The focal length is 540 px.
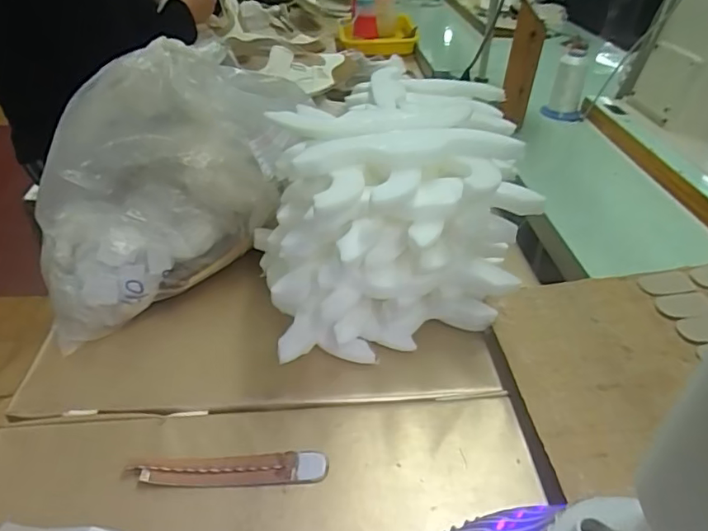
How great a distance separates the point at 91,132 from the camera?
20.12 inches

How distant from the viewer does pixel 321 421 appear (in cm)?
44.7

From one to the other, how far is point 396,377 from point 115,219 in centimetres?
30.9

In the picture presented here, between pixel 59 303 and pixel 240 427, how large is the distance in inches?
8.61

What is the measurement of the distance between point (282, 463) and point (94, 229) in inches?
11.18

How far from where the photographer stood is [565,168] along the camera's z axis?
1.017m

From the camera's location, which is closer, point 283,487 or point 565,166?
point 283,487

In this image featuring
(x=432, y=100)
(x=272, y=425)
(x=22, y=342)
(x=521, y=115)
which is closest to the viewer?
(x=272, y=425)

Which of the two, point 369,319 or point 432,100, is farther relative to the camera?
point 432,100

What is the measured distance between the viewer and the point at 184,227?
0.544m

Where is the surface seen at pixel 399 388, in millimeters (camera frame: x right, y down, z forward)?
(42, 113, 489)

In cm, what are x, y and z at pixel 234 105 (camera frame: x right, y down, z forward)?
(-11.4, -15.2, 51.0)

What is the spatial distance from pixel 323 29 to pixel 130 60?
94.8 cm

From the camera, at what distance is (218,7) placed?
3.786 ft

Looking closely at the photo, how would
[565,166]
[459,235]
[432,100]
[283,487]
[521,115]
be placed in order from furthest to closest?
[565,166] → [521,115] → [432,100] → [459,235] → [283,487]

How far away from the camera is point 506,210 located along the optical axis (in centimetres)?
48.1

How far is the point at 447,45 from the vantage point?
2.059 metres

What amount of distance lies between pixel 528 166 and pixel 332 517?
2.692 ft

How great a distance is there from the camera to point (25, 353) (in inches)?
52.30

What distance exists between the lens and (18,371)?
1296 millimetres

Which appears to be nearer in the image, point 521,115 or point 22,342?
point 521,115

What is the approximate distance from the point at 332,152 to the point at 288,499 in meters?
0.283

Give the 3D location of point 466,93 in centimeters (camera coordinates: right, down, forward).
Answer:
(16.3, -25.0, 77.7)
